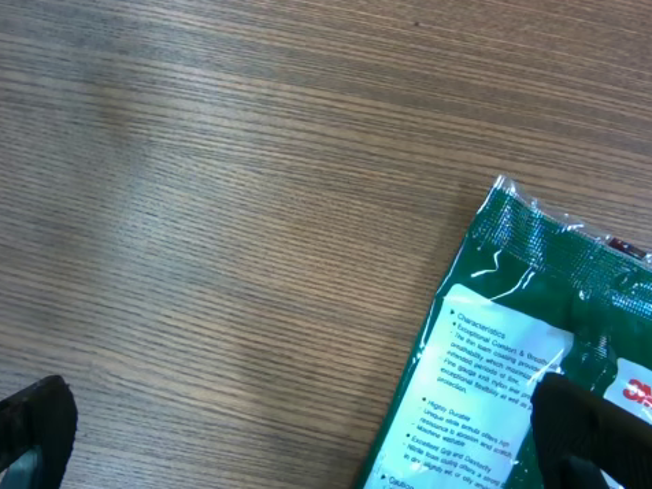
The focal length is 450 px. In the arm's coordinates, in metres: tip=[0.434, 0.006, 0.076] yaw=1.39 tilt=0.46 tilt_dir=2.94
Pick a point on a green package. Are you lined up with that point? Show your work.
Green package: pixel (562, 303)
Spot straight below the gripper: (302, 327)
Offset right in the image ≈ 0.103 m
Offset up in the image ≈ 0.012 m
Image right, in the arm's axes = (cos(yaw), sin(yaw)) = (cos(1.39), sin(1.39)) = (0.180, 0.984)
Image up, in the arm's axes = (-sin(yaw), cos(yaw)) = (-0.984, 0.180)
Move = offset right × image right + offset up × image up = 0.103 × (0.180, 0.984) + 0.012 × (-0.984, 0.180) = (0.007, 0.104) m
Target = tip + move = (0.434, 0.006) + (0.007, 0.104) = (0.441, 0.110) m
Length of the move = √(0.007² + 0.104²) = 0.104 m
Lined up (within 0.02 m)? 0.104 ≥ 0.02, so no
